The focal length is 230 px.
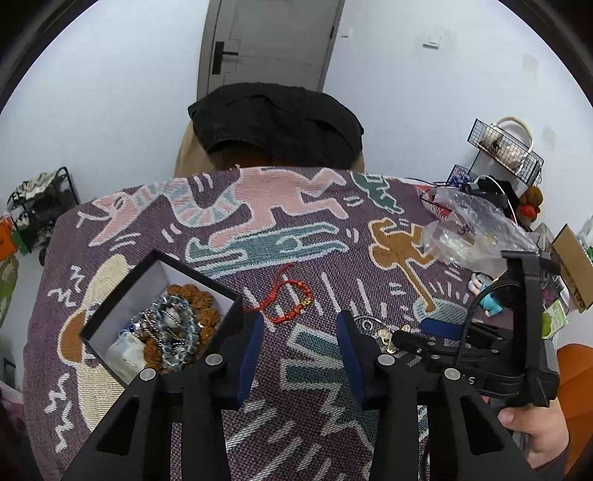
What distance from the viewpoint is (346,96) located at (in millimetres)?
1169

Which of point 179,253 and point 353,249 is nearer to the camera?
point 179,253

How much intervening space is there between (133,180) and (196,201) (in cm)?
147.3

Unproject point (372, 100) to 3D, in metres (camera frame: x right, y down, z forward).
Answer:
(0.413, -0.876, 1.004)

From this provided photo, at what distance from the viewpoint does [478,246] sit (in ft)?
0.971

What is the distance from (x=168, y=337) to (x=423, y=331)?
11.02 inches

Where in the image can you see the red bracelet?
[293, 302]

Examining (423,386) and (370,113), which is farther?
(370,113)

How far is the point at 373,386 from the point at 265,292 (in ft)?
0.630

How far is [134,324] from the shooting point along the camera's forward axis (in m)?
0.159

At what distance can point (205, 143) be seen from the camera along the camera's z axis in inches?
17.24

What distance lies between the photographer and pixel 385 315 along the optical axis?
0.837 feet

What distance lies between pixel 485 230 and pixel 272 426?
1.606 feet

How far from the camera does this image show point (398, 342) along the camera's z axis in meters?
0.198

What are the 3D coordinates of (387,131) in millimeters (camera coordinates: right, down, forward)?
(464, -656, 993)

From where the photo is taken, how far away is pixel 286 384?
0.184 m

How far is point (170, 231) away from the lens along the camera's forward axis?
0.285 meters

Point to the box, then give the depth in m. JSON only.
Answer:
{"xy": [122, 296], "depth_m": 0.159}

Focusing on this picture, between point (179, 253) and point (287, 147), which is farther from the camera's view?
point (287, 147)
